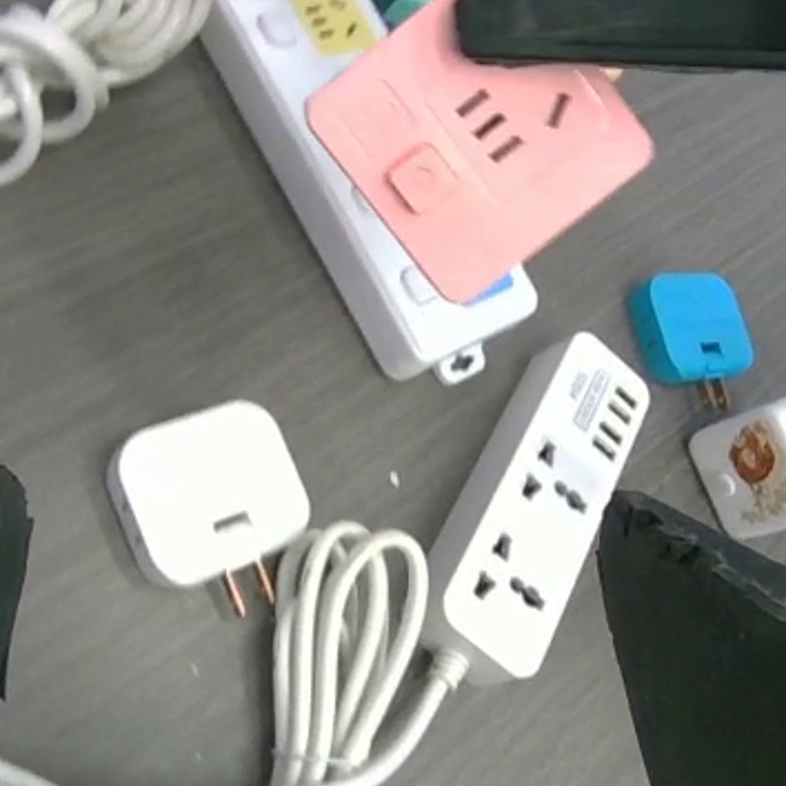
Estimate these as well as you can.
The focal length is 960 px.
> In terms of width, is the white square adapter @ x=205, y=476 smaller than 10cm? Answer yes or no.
yes
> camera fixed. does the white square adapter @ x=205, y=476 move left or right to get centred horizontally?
right
